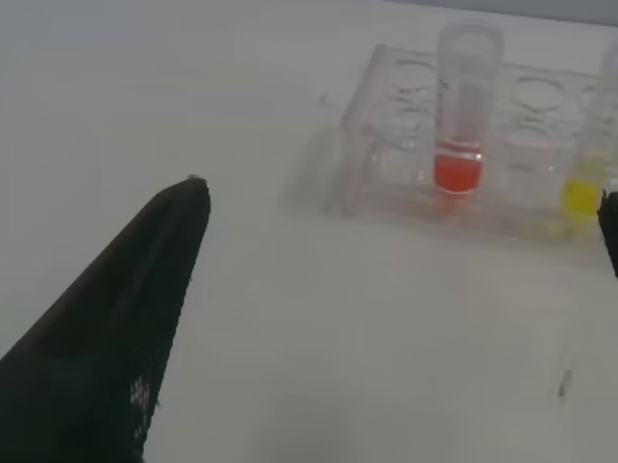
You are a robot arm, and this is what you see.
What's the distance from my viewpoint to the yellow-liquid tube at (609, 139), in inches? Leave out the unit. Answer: 9.6
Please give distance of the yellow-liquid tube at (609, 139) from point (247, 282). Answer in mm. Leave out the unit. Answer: 209
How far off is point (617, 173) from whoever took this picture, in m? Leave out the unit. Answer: 0.256
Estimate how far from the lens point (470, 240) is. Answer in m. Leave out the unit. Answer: 0.311
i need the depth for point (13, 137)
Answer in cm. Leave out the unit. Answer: 42.3
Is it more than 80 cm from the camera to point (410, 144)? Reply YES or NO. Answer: NO
